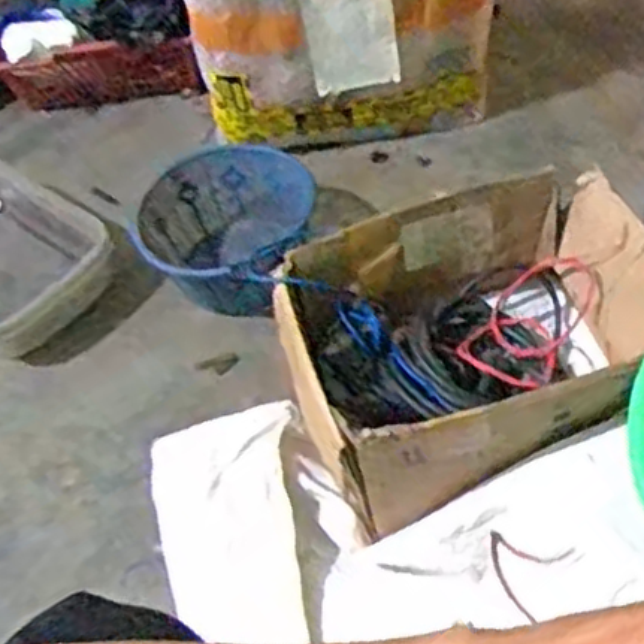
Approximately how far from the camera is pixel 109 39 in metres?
1.119

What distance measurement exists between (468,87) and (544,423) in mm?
521

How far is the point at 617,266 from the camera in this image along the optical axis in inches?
31.07

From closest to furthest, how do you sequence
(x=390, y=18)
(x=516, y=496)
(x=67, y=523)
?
1. (x=516, y=496)
2. (x=67, y=523)
3. (x=390, y=18)

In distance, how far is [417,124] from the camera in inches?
44.40

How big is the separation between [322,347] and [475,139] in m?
0.445

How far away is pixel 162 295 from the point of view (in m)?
1.006

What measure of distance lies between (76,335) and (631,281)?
0.564m

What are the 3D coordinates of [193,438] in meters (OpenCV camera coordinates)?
(-0.109, 0.103, 0.845)

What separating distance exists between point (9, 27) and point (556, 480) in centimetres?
81.4

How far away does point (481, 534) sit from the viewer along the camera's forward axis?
749 mm

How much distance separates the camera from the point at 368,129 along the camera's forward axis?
1109mm

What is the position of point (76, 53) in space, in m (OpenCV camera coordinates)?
(-0.275, -0.311, 1.128)

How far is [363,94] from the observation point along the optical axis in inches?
41.72

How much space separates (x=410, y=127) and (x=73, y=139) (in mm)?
416

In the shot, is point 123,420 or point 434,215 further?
point 123,420

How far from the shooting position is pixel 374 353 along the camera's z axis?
2.630 ft

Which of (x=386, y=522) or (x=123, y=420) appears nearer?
(x=386, y=522)

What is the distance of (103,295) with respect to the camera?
1002mm

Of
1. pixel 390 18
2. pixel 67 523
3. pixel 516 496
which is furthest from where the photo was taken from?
pixel 390 18

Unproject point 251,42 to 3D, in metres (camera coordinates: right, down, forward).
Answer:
(-0.070, -0.298, 1.008)

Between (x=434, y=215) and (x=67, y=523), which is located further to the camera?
(x=67, y=523)

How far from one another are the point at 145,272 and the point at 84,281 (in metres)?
0.061
